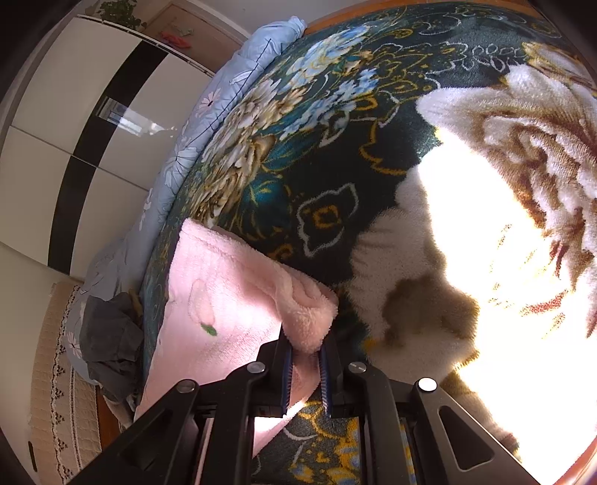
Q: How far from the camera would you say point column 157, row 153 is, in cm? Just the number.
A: 136.5
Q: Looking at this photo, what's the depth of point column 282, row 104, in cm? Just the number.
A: 28.8
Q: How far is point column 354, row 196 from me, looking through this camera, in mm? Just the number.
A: 141
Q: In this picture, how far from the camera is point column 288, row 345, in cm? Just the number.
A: 9.5
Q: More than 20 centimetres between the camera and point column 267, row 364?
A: No
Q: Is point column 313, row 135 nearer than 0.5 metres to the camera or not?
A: Yes
